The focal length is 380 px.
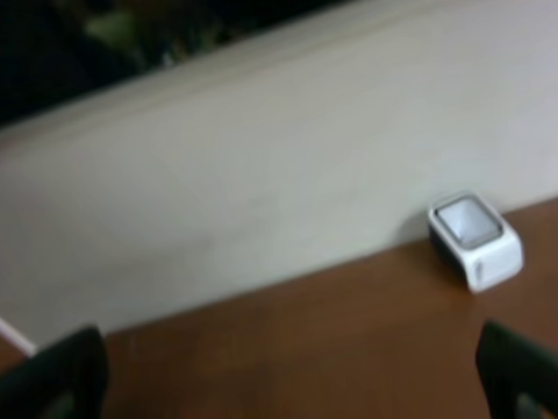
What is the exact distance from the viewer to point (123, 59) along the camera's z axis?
1.608ft

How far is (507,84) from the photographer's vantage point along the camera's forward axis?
1.705 feet

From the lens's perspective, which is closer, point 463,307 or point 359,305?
point 463,307

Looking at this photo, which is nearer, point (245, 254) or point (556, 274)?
point (556, 274)

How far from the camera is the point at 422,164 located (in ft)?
1.91

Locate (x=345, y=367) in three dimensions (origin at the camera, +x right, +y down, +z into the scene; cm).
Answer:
(9.3, 21.9, 52.1)

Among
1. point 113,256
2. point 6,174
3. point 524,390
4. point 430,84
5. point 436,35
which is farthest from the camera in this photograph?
point 113,256

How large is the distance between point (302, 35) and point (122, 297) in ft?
1.78

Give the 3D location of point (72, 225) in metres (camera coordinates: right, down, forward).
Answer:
(-0.328, 0.025, 0.612)

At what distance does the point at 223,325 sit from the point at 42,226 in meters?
0.33

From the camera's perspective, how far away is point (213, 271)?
2.225 ft

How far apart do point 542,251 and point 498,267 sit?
0.10 metres

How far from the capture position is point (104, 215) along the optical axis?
60.6cm

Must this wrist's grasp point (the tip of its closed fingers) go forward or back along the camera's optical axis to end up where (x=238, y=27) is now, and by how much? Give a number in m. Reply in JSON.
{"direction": "forward", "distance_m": 0.378}

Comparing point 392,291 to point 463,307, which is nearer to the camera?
point 463,307

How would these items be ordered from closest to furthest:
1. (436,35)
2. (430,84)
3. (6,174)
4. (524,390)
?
(524,390) → (436,35) → (430,84) → (6,174)

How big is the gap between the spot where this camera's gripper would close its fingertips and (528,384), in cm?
5.2

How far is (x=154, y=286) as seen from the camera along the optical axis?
2.261 feet

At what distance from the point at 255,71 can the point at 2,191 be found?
1.369 ft

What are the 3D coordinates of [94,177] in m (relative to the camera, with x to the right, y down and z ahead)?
(-0.273, -0.048, 0.570)

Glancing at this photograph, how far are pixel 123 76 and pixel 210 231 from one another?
26.4 centimetres

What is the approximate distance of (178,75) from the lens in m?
0.50

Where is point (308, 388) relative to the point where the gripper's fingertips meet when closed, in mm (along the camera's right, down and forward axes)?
(38, 211, 419)

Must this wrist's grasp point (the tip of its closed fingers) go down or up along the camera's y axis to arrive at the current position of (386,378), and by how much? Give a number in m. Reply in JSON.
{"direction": "down", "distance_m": 0.188}

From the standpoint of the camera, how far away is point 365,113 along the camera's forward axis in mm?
535

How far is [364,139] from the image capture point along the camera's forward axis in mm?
556

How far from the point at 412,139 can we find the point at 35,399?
0.56 meters
